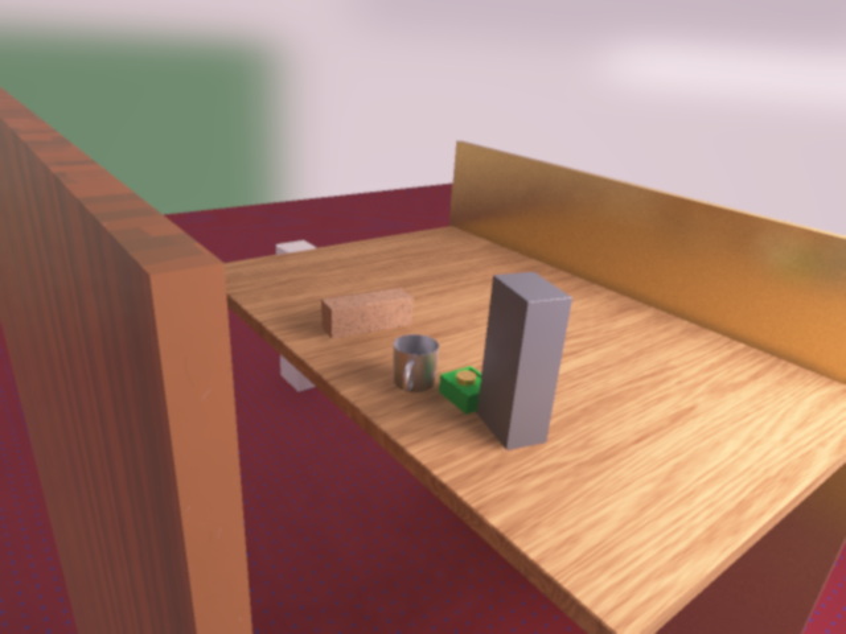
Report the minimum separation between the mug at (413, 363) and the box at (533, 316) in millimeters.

88

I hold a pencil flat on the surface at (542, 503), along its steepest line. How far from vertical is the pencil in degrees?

90

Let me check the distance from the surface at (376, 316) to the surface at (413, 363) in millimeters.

229

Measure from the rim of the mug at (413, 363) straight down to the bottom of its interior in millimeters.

60

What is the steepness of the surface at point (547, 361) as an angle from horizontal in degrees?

90

